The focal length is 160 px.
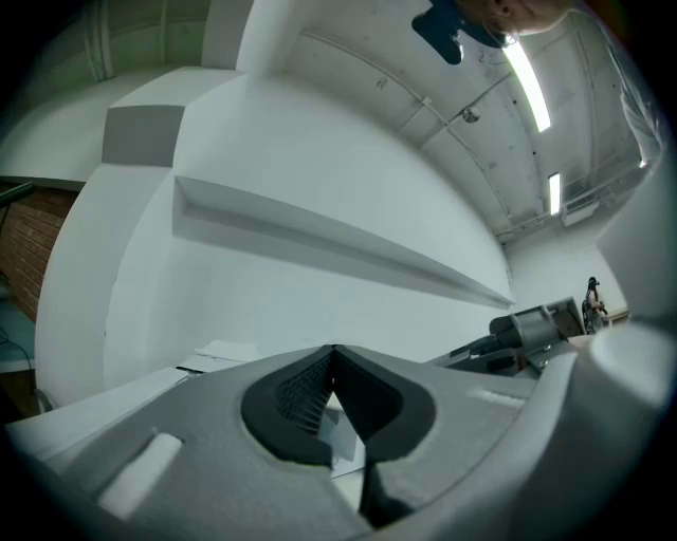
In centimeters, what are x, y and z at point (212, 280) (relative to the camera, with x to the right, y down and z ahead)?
(-42.3, 4.2, 47.0)

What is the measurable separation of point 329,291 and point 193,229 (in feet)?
1.951

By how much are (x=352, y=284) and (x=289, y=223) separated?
0.388 meters

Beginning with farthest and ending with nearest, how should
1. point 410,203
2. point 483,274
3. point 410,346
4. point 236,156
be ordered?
1. point 483,274
2. point 410,203
3. point 410,346
4. point 236,156

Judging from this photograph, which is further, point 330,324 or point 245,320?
point 330,324

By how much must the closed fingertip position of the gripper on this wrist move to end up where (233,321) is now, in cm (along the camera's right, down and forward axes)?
(-34.9, 12.6, 35.8)

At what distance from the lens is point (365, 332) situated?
68.9 centimetres

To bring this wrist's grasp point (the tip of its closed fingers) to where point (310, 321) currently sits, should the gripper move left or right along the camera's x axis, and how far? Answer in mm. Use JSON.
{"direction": "left", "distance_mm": 103}

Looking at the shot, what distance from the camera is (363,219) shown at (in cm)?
65.3

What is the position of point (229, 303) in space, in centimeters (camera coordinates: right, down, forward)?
(-36.0, 12.1, 47.8)

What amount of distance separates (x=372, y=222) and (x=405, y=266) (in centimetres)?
42.9

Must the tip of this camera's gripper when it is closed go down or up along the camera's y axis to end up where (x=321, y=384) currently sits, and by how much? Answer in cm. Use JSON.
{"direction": "down", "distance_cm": 2.2}

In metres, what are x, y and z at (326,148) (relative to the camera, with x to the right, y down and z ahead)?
(-0.045, -0.612, 0.701)

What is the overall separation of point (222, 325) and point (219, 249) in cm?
27.0

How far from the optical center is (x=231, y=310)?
1.559 feet

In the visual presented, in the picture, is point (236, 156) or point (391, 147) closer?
point (236, 156)

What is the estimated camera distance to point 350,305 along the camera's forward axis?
69.3 cm

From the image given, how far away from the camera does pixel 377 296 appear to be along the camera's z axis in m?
0.777

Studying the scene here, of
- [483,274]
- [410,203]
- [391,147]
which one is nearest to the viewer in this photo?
[410,203]

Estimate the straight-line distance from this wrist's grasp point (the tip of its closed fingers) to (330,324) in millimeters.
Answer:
545

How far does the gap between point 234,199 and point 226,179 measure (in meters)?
0.076

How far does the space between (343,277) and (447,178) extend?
7.259ft

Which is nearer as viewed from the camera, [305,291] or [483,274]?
[305,291]

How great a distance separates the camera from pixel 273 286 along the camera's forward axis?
0.566m

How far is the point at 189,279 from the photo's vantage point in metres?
0.433

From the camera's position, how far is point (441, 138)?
1.368 metres

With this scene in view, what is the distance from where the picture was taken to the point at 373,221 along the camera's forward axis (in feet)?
2.239
